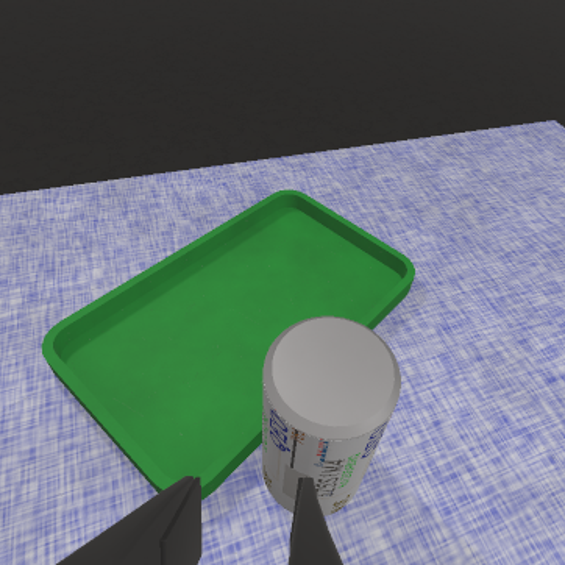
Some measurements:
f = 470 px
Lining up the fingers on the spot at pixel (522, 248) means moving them 21.2 centimetres to the right and 4.8 centimetres up.
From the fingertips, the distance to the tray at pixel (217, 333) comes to 27.2 centimetres.
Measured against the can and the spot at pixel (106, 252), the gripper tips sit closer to the can.
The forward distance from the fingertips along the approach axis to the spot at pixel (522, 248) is 38.2 centimetres.
